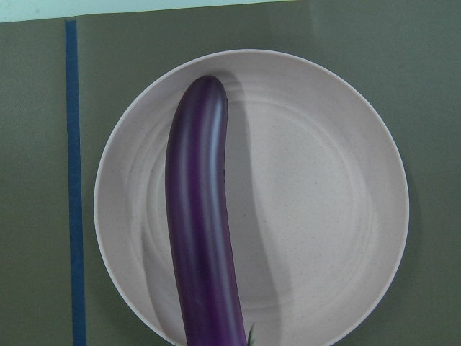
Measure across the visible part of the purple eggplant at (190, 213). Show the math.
True size ≈ 4.1 cm
Opposite edges: (167, 215), (226, 210)
Size in pixels = √((226 − 167)² + (215 − 210)²) = 59 px
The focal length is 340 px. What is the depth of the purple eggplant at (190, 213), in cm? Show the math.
Depth = focal length × true size ÷ size in pixels = 340 × 4.1 ÷ 59 = 23.6 cm
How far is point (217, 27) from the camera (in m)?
0.295
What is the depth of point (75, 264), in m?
0.262
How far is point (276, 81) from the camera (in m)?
0.275
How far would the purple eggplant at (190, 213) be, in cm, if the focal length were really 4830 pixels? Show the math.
Depth = focal length × true size ÷ size in pixels = 4830 × 4.1 ÷ 59 = 335.6 cm
